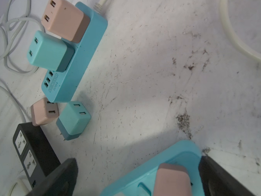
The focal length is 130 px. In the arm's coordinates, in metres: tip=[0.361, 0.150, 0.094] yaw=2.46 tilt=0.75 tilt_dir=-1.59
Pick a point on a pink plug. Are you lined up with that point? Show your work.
Pink plug: pixel (172, 184)
Where the gripper would land if lowered vertically: (166, 138)
Offset right in the image: about 0.023 m
Offset up in the image: about -0.015 m
Image right, in the arm's axes = (cos(yaw), sin(yaw)) = (cos(2.46), sin(2.46)) = (-0.777, 0.630)
Image up, in the arm's axes = (-sin(yaw), cos(yaw)) = (-0.630, -0.777)
Move = offset right * image right + offset up * image up = 0.023 * (-0.777, 0.630) + (-0.015) * (-0.630, -0.777) = (-0.008, 0.026) m
Goal = tip + move = (0.361, 0.150) + (-0.008, 0.026) = (0.353, 0.176) m
Length of the move = sqrt((-0.008)^2 + 0.026^2) = 0.027 m
Lined up (within 0.02 m)? 0.027 >= 0.02, so no
